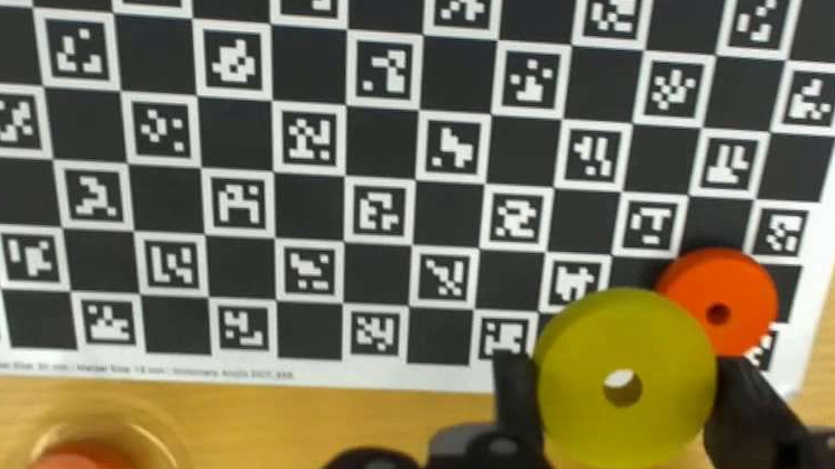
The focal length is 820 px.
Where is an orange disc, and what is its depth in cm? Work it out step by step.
Location: (718, 283)
Endpoints: (687, 254), (763, 335)
Apparent span = √((763 − 687)² + (335 − 254)²) = 111 px
Physical span ≈ 3.5 cm
Depth = focal length × physical span ÷ apparent span = 820 × 3.5 ÷ 111 = 25.9 cm
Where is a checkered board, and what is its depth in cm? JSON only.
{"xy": [240, 135], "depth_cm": 22.7}
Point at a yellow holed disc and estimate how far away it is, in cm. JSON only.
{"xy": [623, 356], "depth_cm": 16.5}
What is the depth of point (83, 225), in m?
0.24
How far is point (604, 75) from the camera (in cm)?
22.6
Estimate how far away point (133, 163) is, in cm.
22.9
